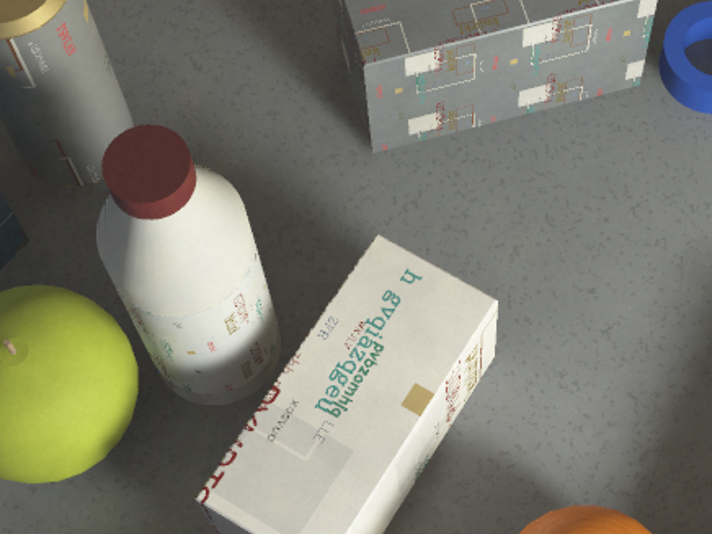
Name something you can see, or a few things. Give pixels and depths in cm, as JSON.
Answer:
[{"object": "can", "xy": [33, 49], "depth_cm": 62.1}, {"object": "box", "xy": [351, 420], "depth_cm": 60.7}, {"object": "bottle", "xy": [186, 268], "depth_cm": 56.4}]

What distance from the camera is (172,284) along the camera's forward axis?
22.38 inches

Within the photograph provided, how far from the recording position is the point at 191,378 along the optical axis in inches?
25.64

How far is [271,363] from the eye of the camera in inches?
26.75

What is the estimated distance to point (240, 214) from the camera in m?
0.58

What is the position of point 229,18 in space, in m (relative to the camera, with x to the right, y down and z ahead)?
(-0.061, -0.119, 0.761)

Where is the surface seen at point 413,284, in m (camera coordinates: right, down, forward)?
(0.023, 0.007, 0.628)

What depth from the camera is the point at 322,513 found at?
0.59 meters

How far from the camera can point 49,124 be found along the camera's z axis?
671 millimetres

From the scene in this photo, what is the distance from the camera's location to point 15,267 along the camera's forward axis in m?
0.71

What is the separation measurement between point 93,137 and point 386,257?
5.87 inches

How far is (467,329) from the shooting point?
0.62 m
